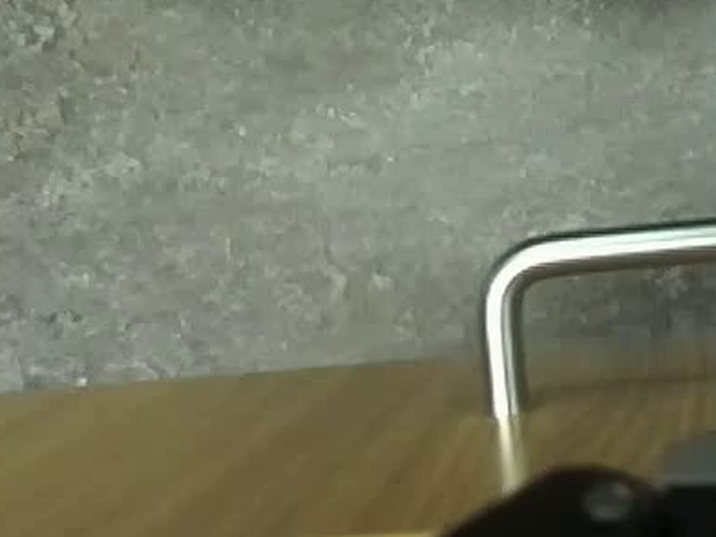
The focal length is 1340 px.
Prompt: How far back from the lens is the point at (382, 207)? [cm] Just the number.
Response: 103.2

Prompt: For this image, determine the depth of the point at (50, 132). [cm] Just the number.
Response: 109.6

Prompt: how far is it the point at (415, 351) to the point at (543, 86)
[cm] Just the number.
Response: 22.5

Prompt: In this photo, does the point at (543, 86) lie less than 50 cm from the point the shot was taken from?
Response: No

